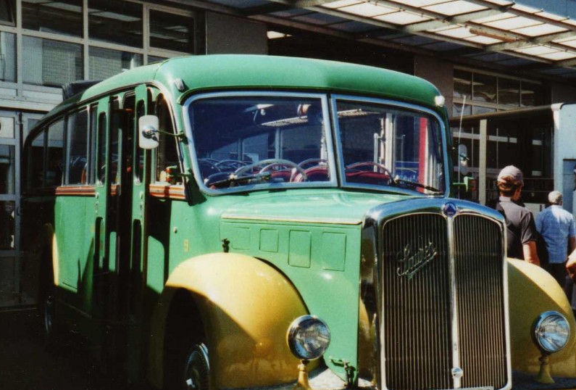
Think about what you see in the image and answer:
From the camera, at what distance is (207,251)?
228 inches

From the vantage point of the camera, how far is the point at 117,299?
23.1 feet

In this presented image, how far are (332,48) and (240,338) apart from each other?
13.6m

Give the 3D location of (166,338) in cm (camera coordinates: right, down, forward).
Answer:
(-81, 95, 566)

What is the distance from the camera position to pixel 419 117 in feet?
21.8

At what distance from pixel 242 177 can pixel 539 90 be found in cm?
1710

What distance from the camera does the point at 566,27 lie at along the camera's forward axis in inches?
608

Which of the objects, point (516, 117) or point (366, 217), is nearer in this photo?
point (366, 217)

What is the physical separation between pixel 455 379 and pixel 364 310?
63 cm

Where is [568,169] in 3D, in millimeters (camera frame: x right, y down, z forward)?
(4543, -417, 13685)

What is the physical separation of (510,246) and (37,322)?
21.1 ft

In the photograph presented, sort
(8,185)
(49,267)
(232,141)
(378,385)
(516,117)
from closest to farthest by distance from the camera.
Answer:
(378,385) → (232,141) → (49,267) → (8,185) → (516,117)

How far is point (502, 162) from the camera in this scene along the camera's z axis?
14.7m

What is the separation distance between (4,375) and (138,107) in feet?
9.93

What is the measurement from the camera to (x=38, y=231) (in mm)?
9759

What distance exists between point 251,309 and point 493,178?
1227 cm

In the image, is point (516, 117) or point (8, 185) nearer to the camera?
point (8, 185)

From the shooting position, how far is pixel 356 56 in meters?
18.1

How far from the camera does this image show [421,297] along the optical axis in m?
4.68

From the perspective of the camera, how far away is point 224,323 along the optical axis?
4769mm

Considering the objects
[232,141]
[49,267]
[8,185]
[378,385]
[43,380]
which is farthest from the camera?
[8,185]

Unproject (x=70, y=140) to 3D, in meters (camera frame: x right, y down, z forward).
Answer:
(-2.19, -0.55, 8.68)

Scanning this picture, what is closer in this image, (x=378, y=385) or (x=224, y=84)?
(x=378, y=385)
